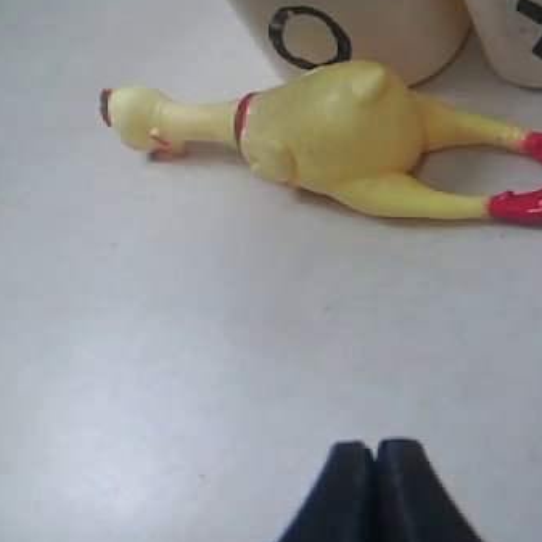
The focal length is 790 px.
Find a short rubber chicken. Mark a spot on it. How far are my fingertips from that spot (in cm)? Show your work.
Where the fingertips would meet: at (371, 497), depth ≈ 12.0 cm
Short rubber chicken: at (343, 131), depth ≈ 45.8 cm
Forward = object depth − fingertip depth = 45.8 − 12.0 = 33.8 cm
Right of the fingertips ≈ -1.8 cm
Down from the fingertips ≈ -12.2 cm
Total distance = √(forward² + right² + down²) = √(33.8² + (-1.8)² + (-12.2)²) = 36.0 cm
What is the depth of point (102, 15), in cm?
81.1
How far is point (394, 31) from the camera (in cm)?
51.5
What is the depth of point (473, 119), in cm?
48.9
